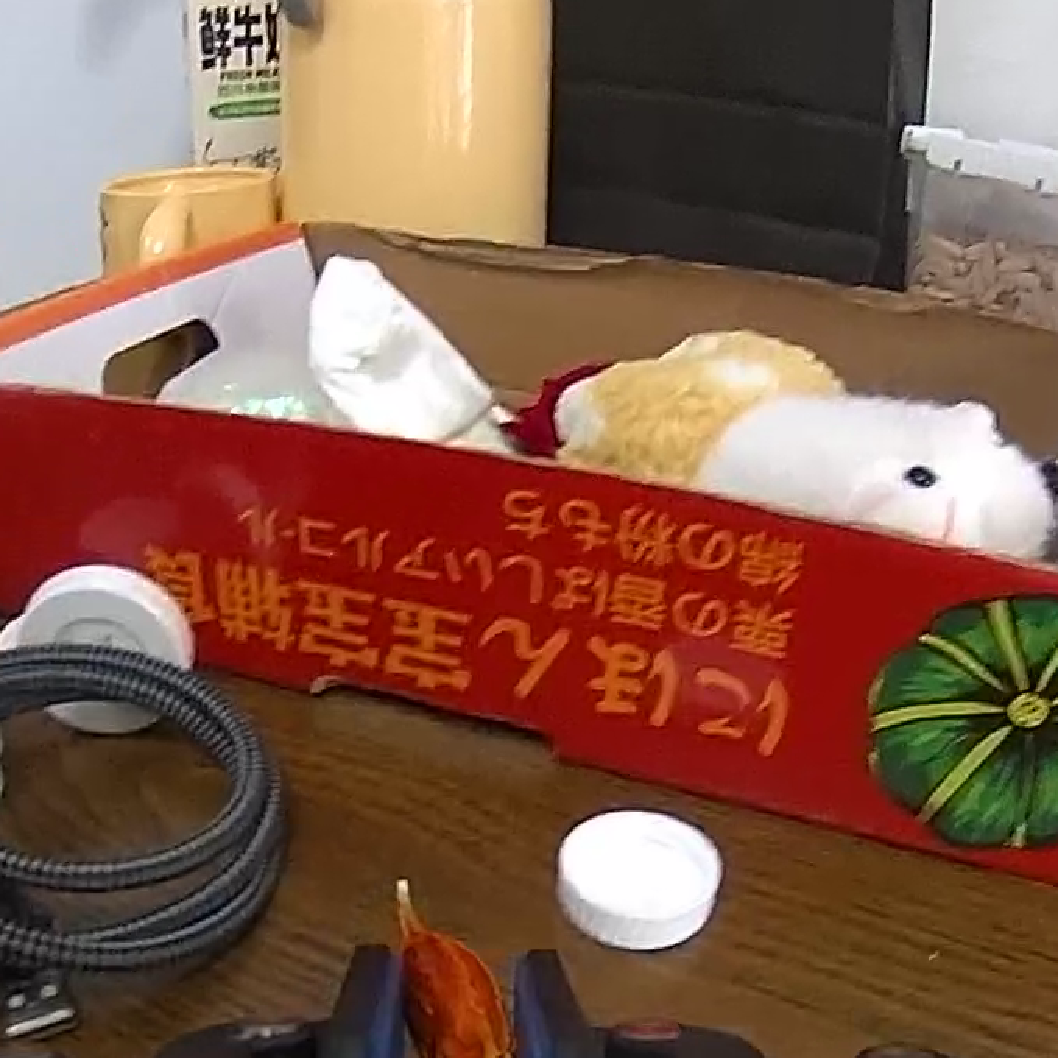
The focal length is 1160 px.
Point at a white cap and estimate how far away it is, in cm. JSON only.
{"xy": [641, 874], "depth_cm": 21.3}
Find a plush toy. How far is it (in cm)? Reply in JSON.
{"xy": [736, 410], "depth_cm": 25.3}
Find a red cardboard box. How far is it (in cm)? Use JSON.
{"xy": [884, 684], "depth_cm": 21.4}
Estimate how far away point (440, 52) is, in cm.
48.4
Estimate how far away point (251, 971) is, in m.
0.20
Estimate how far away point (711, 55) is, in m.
0.54
